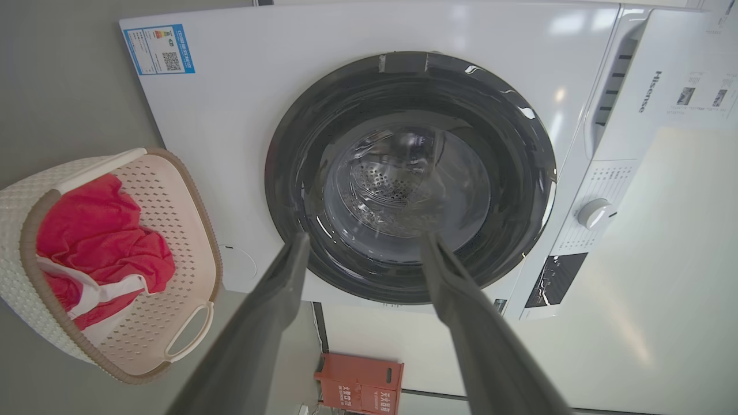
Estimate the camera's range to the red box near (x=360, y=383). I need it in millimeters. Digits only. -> 1771
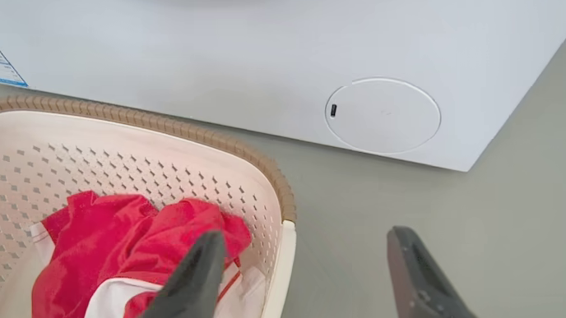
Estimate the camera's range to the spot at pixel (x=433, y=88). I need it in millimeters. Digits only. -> 381
